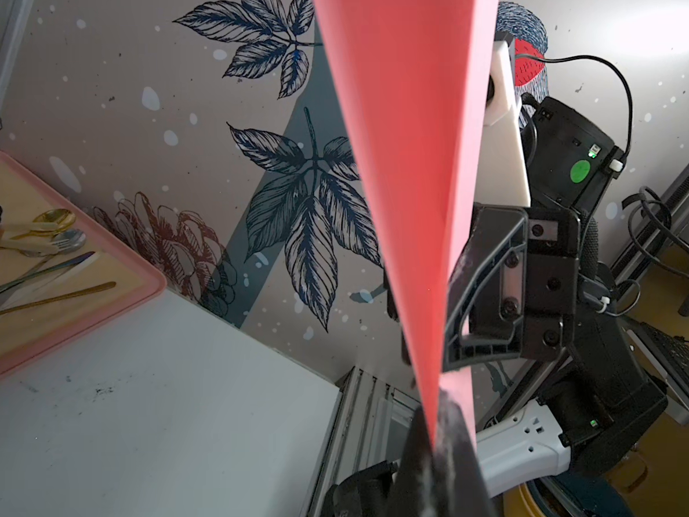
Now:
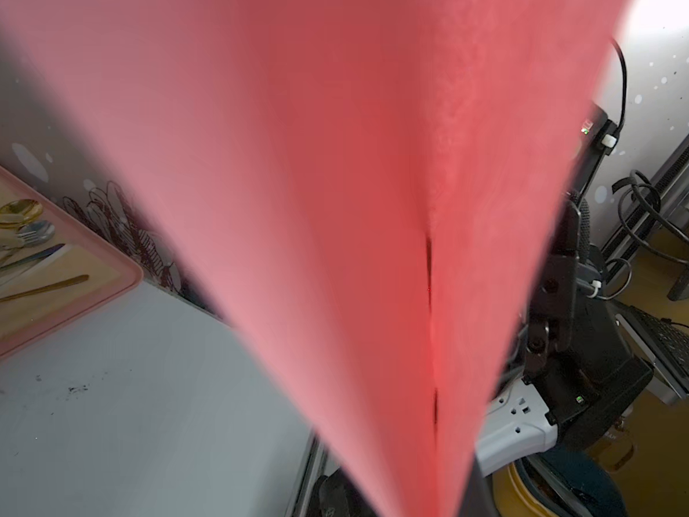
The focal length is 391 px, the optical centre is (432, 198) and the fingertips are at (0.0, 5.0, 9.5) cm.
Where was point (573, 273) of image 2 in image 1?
[578, 277]
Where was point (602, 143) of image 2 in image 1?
[610, 167]
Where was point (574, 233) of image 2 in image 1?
[578, 240]
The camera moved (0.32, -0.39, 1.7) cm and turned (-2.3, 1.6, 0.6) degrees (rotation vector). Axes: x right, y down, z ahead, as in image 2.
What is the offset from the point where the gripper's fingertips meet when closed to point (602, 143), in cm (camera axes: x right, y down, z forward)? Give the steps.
In image 1: (610, 167)
Lens distortion: small
With the camera's turn undone = (610, 167) rotated by (2.3, -1.6, -0.6) degrees = (597, 150)
Shift in y = 150 - 143 = 7 px, too small to triangulate
Depth: about 23.8 cm
Right of the camera: about 10.3 cm
Down from the camera: about -3.1 cm
From the fingertips = (right, down, depth) - fingertips = (10.3, -3.1, 23.8) - (0.0, 5.0, 9.5) = (10.3, -8.1, 14.3) cm
Is that point where the fingertips would close? no
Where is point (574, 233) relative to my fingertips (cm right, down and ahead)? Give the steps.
In image 1: (578, 240)
Lens distortion: small
With the camera's turn undone = (578, 240) rotated by (2.3, -1.6, -0.6) degrees = (566, 222)
Shift in y = 222 - 233 = -11 px
Pixels from centre = 222 - 198 = 24 px
Depth = (focal length * move down - pixels from centre * move ahead) / shift = (391 * (-0.39) - 24 * 1.7) / (-11) = (-152.49 - 40.8) / (-11) = -193.29 / (-11) = 17.6 cm
Right of the camera = (x - centre x) * depth / focal length = (574 - 432) * 17.6 / 391 = 6.4 cm
Down from the camera = (y - centre y) * depth / focal length = (233 - 198) * 17.6 / 391 = 1.6 cm
From the fingertips = (right, down, depth) - fingertips = (6.4, 1.6, 17.6) - (0.0, 5.0, 9.5) = (6.4, -3.4, 8.1) cm
Is that point where the fingertips would close? no
